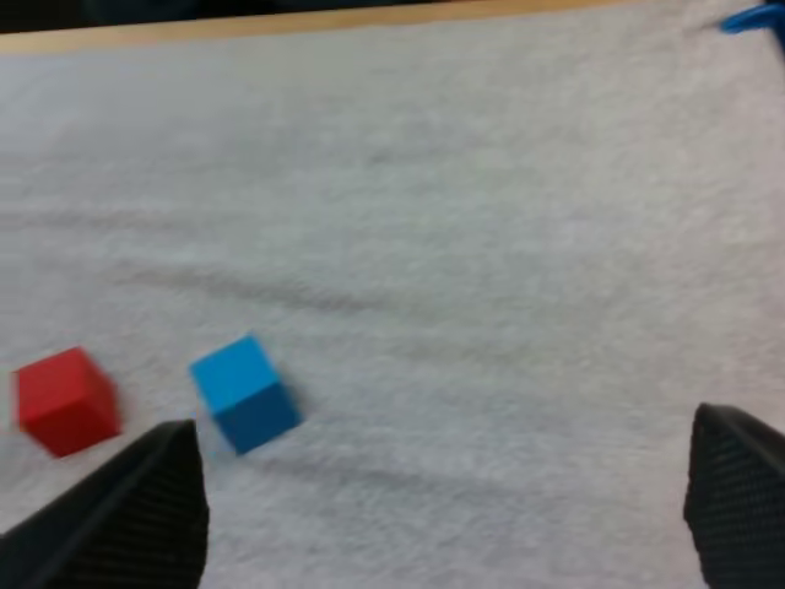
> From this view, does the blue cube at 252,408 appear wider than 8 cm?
no
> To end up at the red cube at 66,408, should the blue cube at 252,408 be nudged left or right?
left
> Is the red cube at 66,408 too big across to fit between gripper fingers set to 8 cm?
no
